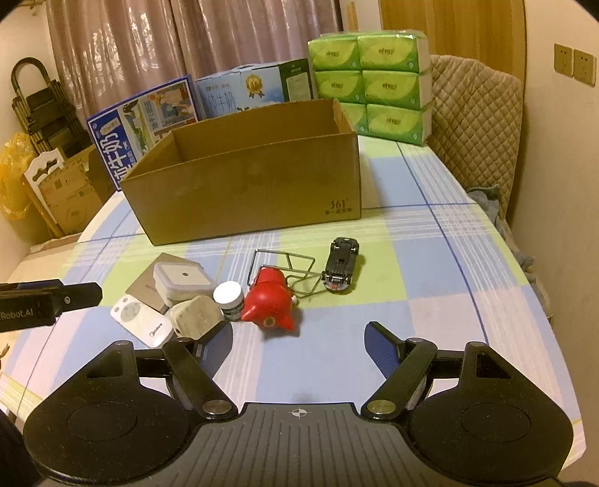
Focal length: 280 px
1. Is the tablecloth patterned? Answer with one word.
Yes
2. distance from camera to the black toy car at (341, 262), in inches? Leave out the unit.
12.0
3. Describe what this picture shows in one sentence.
A black robot gripper faces a table with a checked cloth, holding a red toy, a black toy car, some small white and beige items, an open cardboard box and a stack of green packages.
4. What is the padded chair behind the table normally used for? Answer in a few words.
Sitting on
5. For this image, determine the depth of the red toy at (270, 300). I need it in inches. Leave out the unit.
10.1
